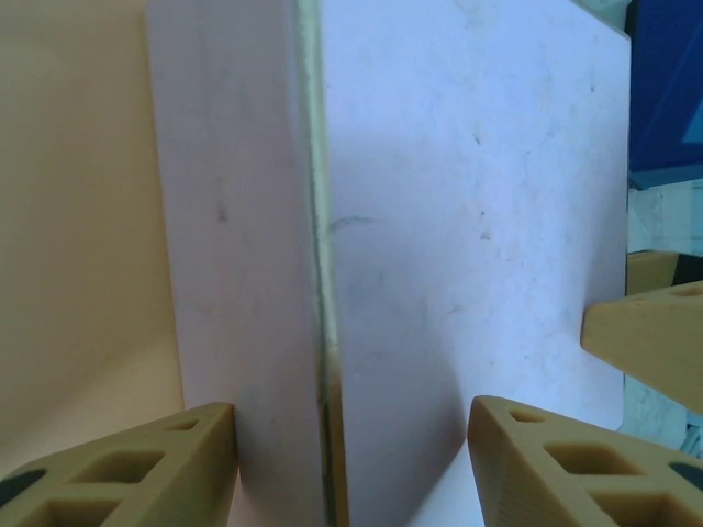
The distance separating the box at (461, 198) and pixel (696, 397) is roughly 93mm.
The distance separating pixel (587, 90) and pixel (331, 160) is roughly 106mm.
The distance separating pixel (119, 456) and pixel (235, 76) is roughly 67mm.
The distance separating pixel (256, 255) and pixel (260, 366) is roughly 20mm.
